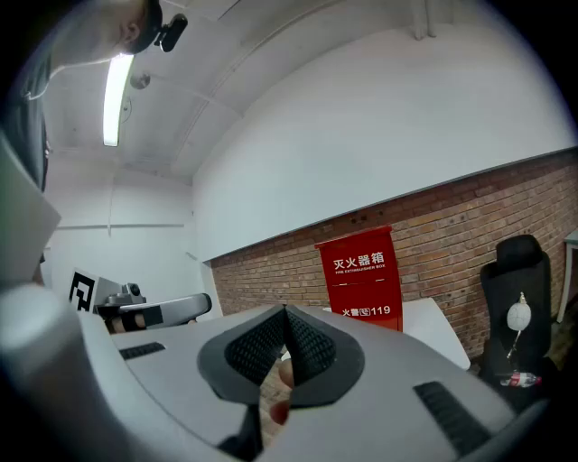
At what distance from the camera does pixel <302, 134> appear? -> Roughly 982 millimeters from the viewpoint.
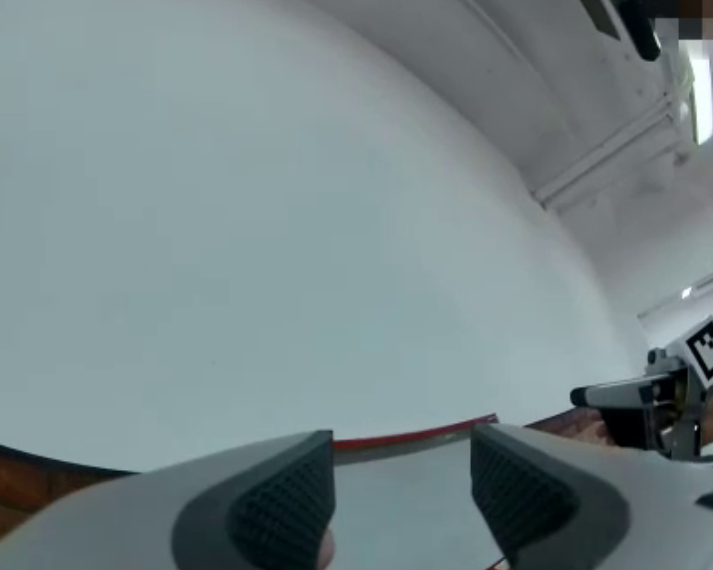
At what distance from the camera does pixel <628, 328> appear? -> Roughly 2085 millimeters from the viewpoint.
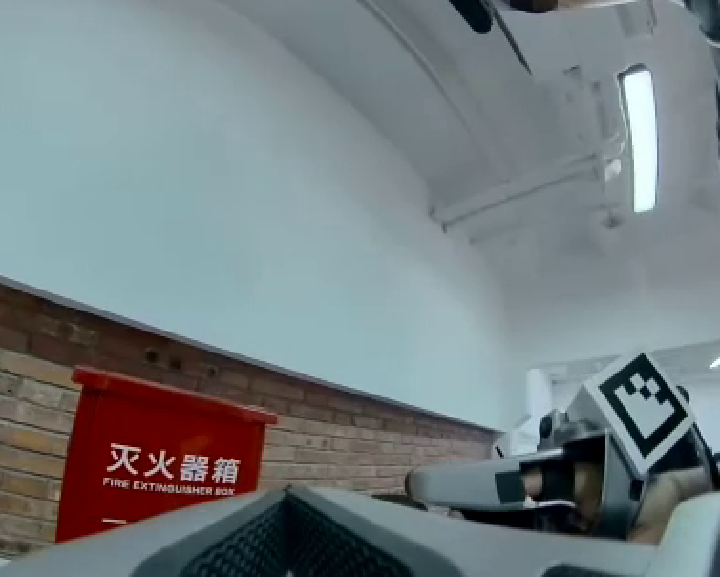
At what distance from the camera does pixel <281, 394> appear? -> Roughly 962 millimeters from the viewpoint.
